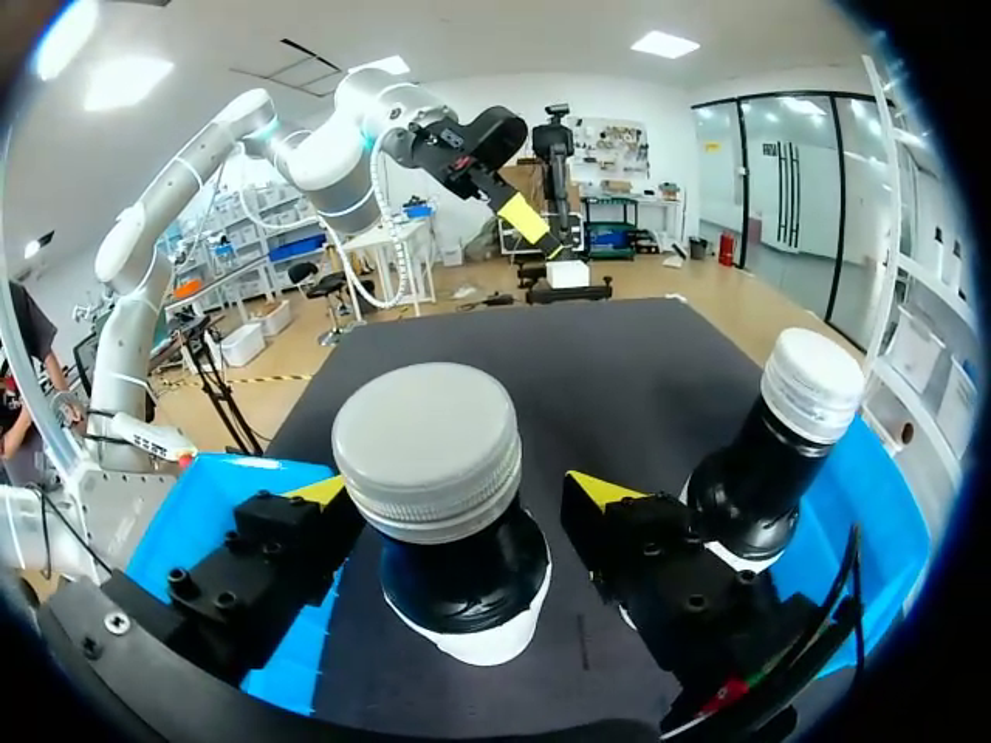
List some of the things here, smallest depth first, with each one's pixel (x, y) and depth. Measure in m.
black stool: [302, 274]; 2.251 m
white storage bin: [246, 342]; 2.260 m
white box: [561, 274]; 2.351 m
white storage bin: [277, 319]; 2.695 m
red fire extinguisher: [726, 240]; 3.020 m
white box: [250, 234]; 3.533 m
blue plastic bin: [308, 245]; 3.574 m

